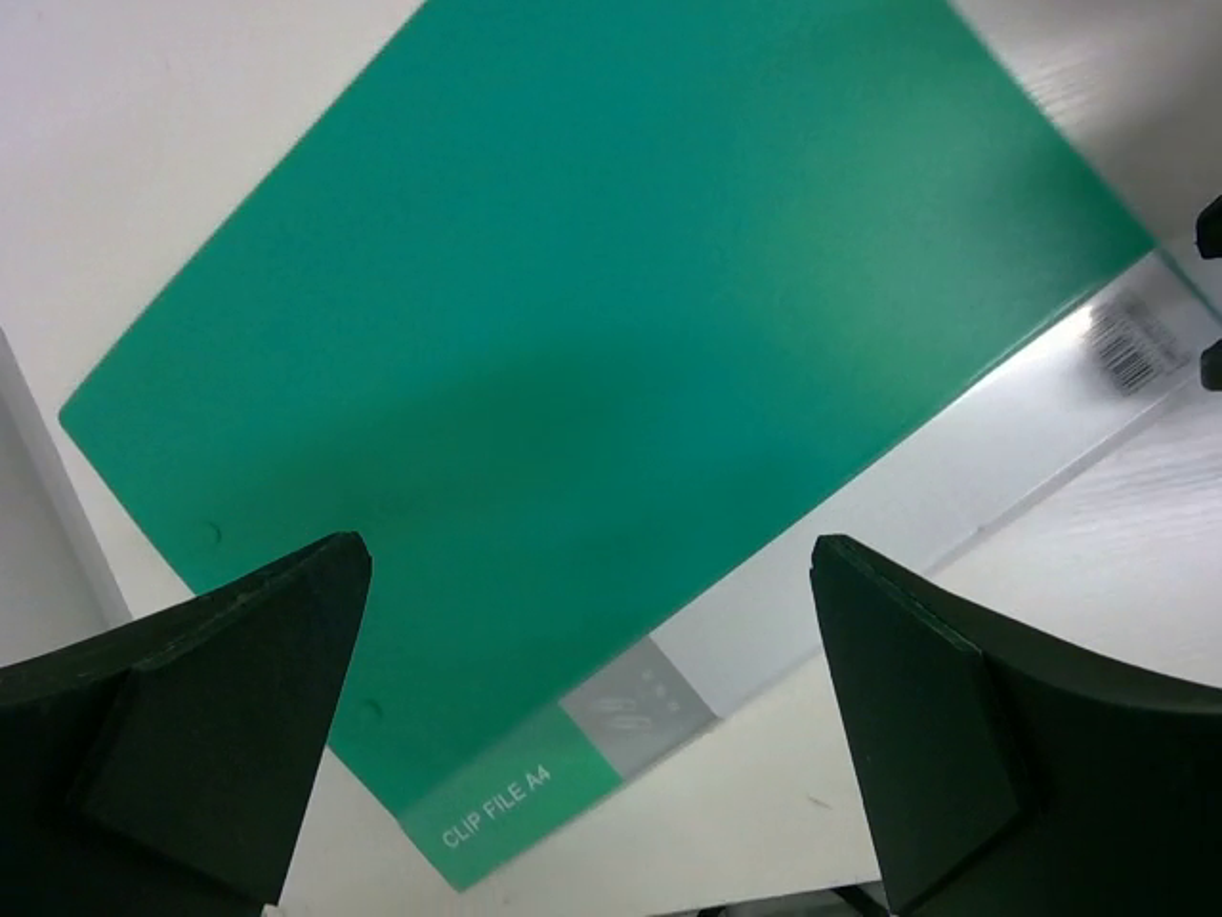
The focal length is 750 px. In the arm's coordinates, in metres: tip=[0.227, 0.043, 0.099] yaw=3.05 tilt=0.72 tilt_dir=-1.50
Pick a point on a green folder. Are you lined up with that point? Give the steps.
Green folder: at (604, 277)
Where the gripper would land if it went straight down: (643, 464)
Gap right in the image ≈ -0.013 m
Gap up in the image ≈ 0.060 m
Image right, in the arm's axes = (cos(yaw), sin(yaw)) = (cos(3.05), sin(3.05)) = (-0.996, 0.091)
Image up, in the arm's axes = (-sin(yaw), cos(yaw)) = (-0.091, -0.996)
Move = gap right * image right + gap up * image up = -0.013 * (-0.996, 0.091) + 0.060 * (-0.091, -0.996) = (0.007, -0.061) m
Target = tip + move = (0.227, 0.043) + (0.007, -0.061) = (0.234, -0.018) m
Length of the move = sqrt(0.007^2 + (-0.061)^2) = 0.061 m
Lined up (within 0.02 m)? 0.061 >= 0.02, so no
